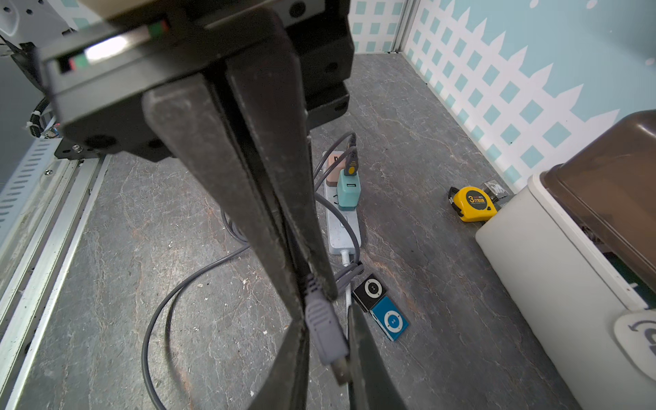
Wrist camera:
If the gripper's fingertips can travel only 92 centimetres, is the yellow tape measure within reach?
=> Yep
So in this frame, is the gripper off to the left or the right of the teal charger?
=> Left
